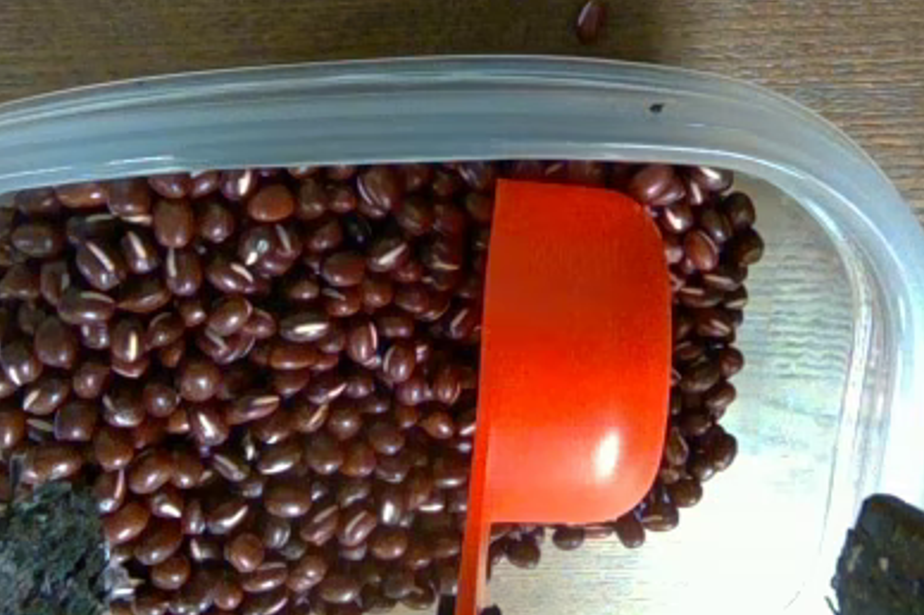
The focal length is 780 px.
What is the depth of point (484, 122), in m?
0.095
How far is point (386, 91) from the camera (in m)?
0.095
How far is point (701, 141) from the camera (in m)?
0.094
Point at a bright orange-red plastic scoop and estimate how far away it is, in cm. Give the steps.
Position in the image: (577, 280)
Edges: (477, 426), (662, 443)
Size in pixels = √((662 − 477)² + (443 − 426)²) = 186 px
Real size ≈ 2.8 cm
Depth = focal length × real size ÷ size in pixels = 780 × 2.8 ÷ 186 = 11.7 cm
